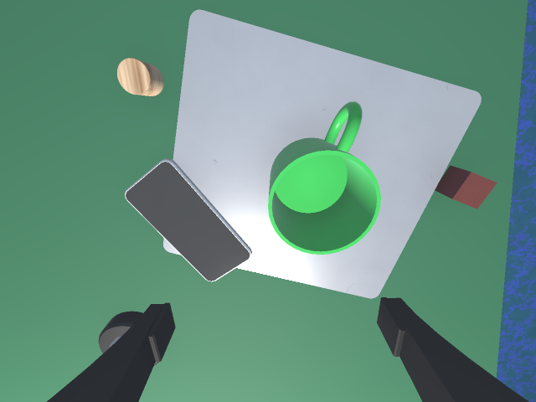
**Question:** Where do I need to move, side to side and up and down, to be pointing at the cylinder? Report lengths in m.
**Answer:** Left 0.113 meters, up 0.102 meters

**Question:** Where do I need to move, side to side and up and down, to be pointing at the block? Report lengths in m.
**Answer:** Right 0.187 meters, up 0.007 meters

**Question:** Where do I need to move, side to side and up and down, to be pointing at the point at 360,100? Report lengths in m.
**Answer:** Right 0.086 meters, up 0.084 meters

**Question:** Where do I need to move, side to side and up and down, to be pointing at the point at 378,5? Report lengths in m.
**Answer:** Right 0.092 meters, up 0.161 meters

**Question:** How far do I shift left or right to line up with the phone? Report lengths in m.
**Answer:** Left 0.094 meters

